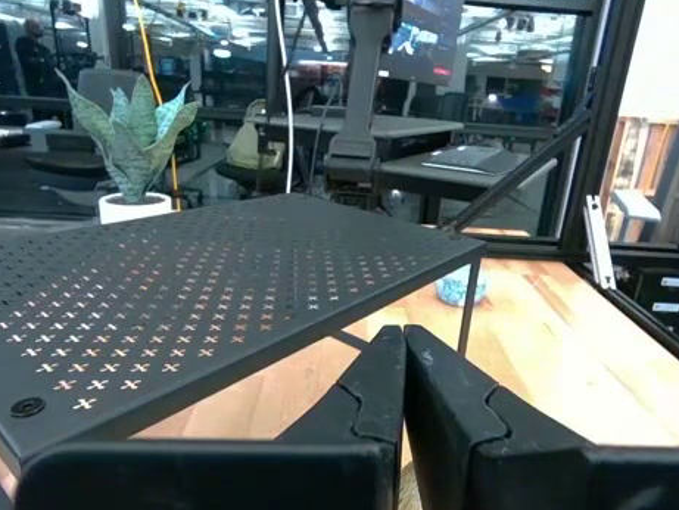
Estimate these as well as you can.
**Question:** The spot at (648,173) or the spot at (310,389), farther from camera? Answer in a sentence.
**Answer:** As for the spot at (648,173) and the spot at (310,389), the farther away is the spot at (648,173).

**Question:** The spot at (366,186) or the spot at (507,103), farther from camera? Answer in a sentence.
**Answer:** As for the spot at (366,186) and the spot at (507,103), the farther away is the spot at (507,103).

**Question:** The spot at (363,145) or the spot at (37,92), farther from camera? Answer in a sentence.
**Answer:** As for the spot at (363,145) and the spot at (37,92), the farther away is the spot at (37,92).

